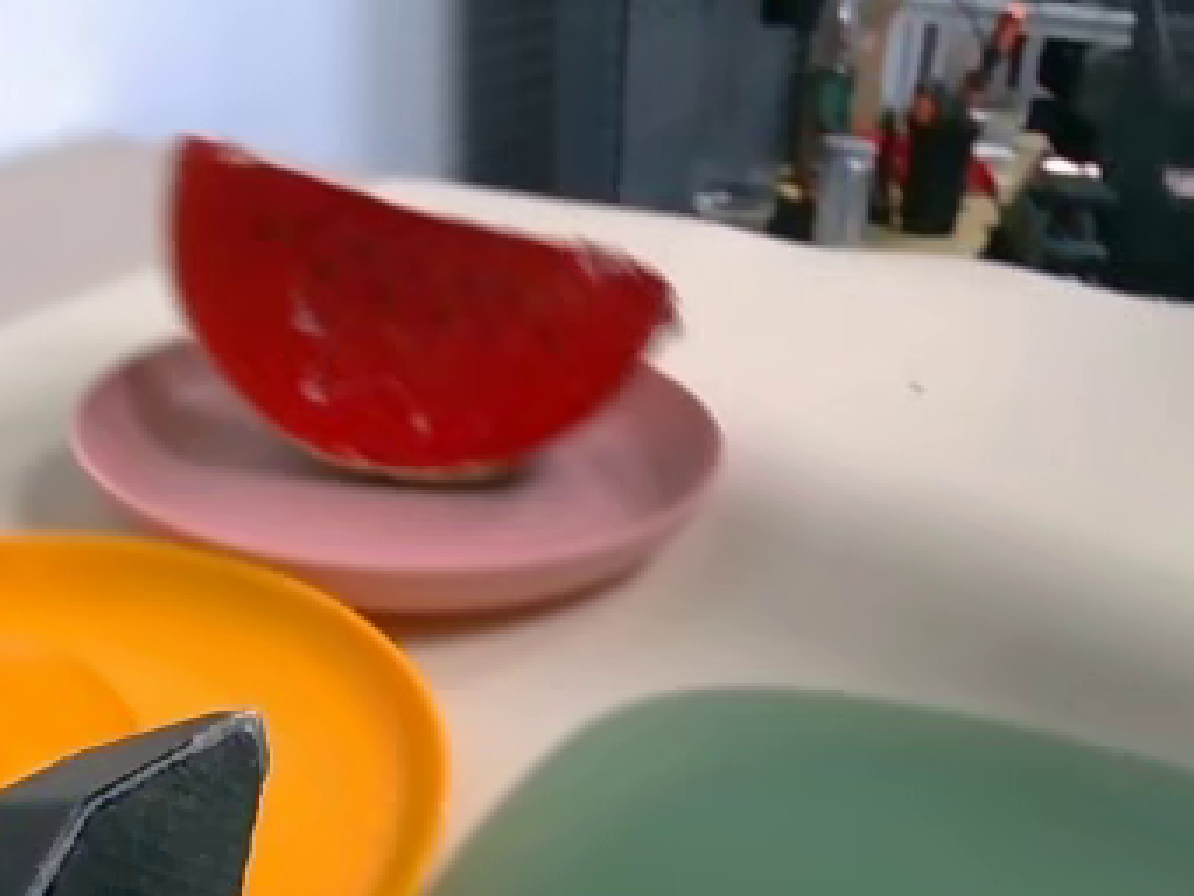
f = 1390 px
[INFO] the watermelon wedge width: 3.0 in
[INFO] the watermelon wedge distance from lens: 15.9 in
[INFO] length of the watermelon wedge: 5.1 in
